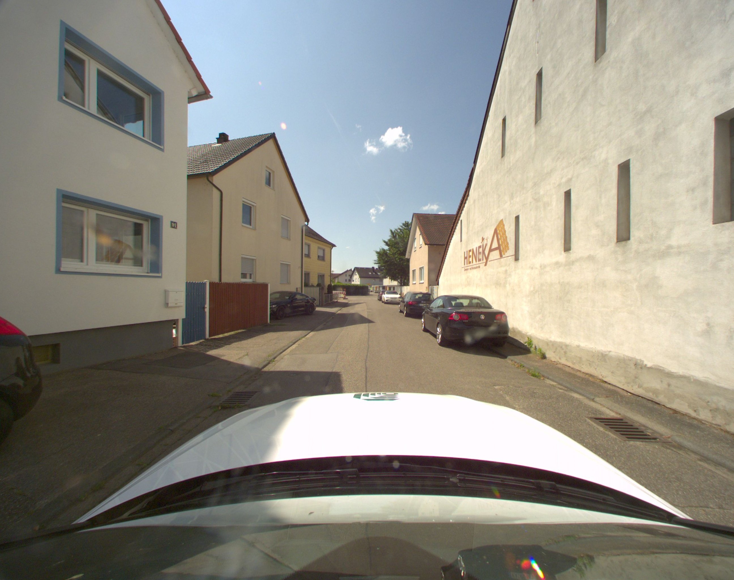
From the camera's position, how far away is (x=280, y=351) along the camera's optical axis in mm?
6960

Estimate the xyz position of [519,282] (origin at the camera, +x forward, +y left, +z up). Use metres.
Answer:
(7.42, -3.97, 0.16)

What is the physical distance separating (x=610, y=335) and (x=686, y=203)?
2.13 metres

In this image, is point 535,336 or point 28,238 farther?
point 535,336

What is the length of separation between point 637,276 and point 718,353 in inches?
52.1

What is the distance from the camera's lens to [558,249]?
5.85m

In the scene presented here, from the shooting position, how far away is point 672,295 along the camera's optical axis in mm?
3615

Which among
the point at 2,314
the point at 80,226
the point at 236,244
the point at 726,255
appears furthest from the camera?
the point at 236,244

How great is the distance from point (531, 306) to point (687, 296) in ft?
11.1

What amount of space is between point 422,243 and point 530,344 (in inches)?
704

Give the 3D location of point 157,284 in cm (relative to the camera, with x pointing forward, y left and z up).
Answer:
(619, 485, 10)

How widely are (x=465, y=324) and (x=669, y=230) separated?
3.98 meters

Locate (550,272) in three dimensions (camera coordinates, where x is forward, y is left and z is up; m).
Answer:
(6.12, -3.97, 0.36)

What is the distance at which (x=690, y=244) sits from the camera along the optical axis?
3.42 m

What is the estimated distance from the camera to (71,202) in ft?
16.5

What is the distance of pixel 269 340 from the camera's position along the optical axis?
8.13 m

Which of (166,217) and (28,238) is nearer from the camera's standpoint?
(28,238)

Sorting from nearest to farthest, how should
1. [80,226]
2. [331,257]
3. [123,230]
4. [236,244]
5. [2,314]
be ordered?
[2,314], [80,226], [123,230], [236,244], [331,257]

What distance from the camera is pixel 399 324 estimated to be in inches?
473

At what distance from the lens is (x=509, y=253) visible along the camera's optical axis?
7.96 meters

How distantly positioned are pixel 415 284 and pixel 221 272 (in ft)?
58.8

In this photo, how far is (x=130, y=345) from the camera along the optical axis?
5.82 meters

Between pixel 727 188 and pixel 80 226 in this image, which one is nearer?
pixel 727 188
